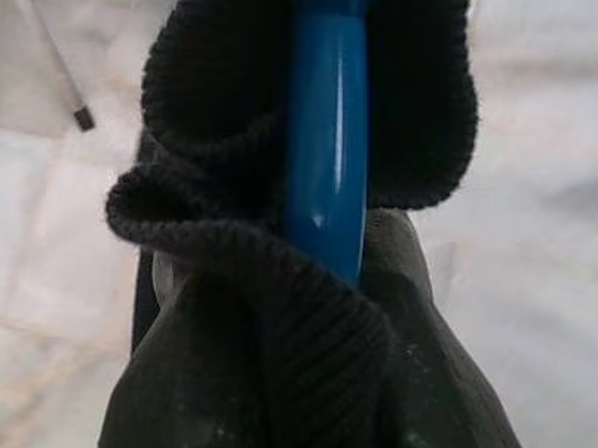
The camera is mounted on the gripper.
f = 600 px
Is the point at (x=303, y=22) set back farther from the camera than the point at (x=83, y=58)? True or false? False.
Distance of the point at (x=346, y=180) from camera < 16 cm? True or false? True.
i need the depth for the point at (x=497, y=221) 80.1 cm.
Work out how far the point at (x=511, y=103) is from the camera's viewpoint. 87.4 cm.
